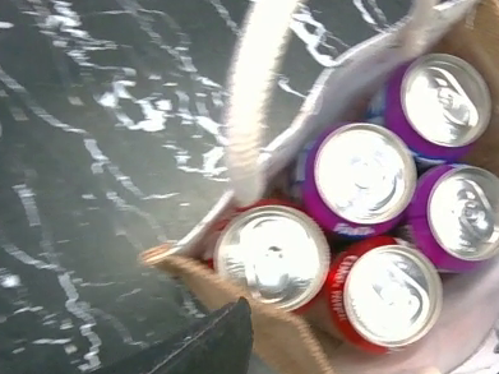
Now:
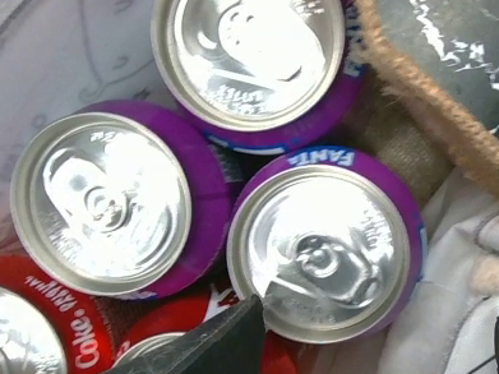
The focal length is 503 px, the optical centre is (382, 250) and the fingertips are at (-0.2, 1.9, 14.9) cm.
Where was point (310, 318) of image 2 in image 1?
[463, 245]
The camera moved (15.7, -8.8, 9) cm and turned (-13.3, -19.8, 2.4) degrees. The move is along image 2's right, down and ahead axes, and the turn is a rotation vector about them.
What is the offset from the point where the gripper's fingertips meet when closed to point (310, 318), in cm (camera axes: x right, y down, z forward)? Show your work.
Match in image 1: (463, 245)
Lens distortion: small
Corrected for the turn = (463, 245) rotated by (13.3, 19.8, -2.4) degrees = (664, 108)
Shift in x = 664 - 310 = 354 px
Pixels from centre = 664 - 382 = 282 px
Depth = (focal length · move right - pixels from centre · move ahead) / shift = (503 · 15.7 - 282 · 9) / 354 = (7897.1 - 2538) / 354 = 5359.1 / 354 = 15.1 cm
Right of the camera = (x - centre x) · depth / focal length = (310 - 382) · 15.1 / 503 = -2.2 cm
Down from the camera = (y - centre y) · depth / focal length = (318 - 250) · 15.1 / 503 = 2.0 cm
From the fingertips = (right, down, depth) - fingertips = (-2.2, 2.0, 15.1) - (-0.2, 1.9, 14.9) = (-2.0, 0.1, 0.2) cm
Between the fingers? yes
